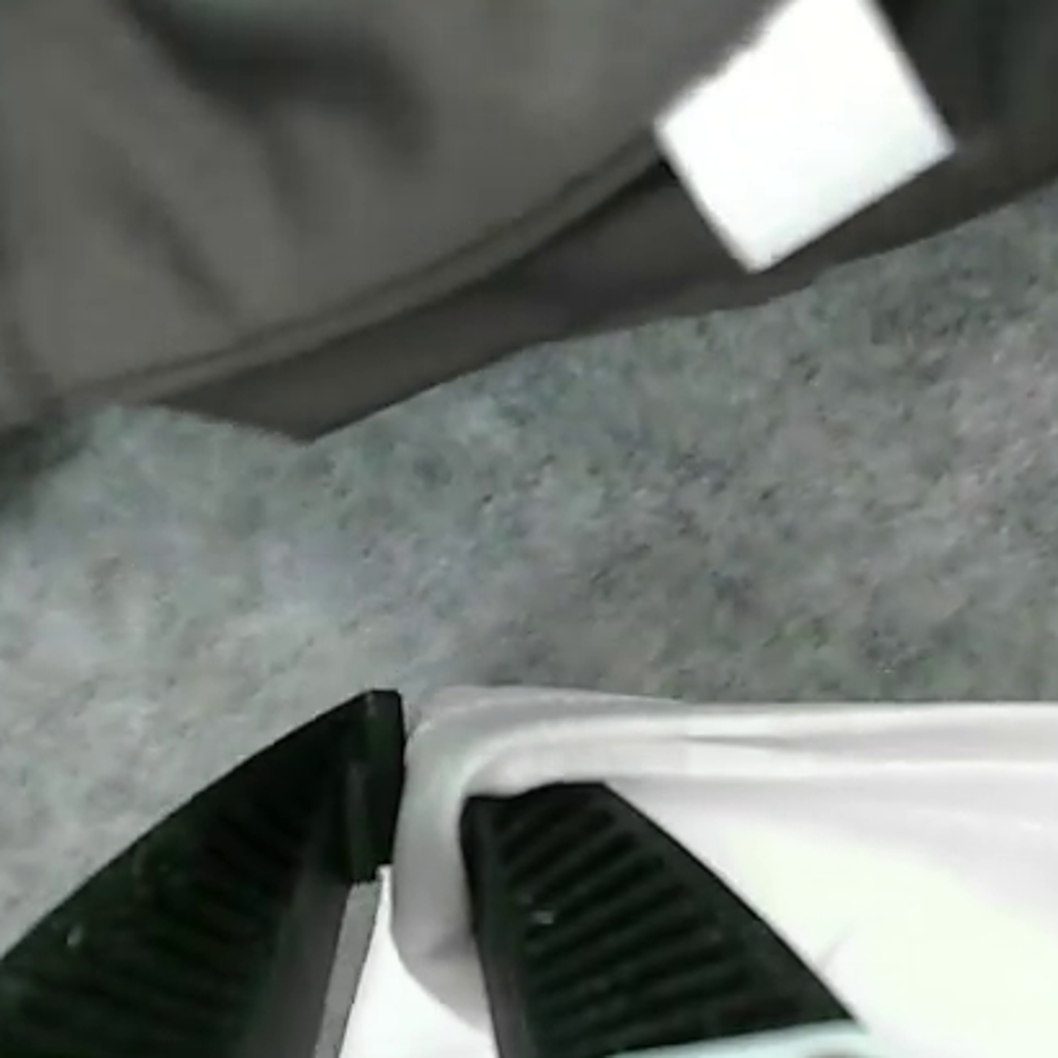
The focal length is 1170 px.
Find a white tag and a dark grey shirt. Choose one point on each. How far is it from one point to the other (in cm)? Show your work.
White tag: at (803, 109), depth ≈ 7.5 cm
Dark grey shirt: at (172, 135), depth ≈ 8.6 cm
Difference in the image plane ≈ 4.3 cm
Depth difference = 8.6 − 7.5 = 1.1 cm
Straight-line distance = √(difference in the image plane² + depth difference²) = √(4.3² + 1.1²) = 4.4 cm
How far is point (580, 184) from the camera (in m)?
0.080
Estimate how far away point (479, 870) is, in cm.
10.6
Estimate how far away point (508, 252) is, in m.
0.084
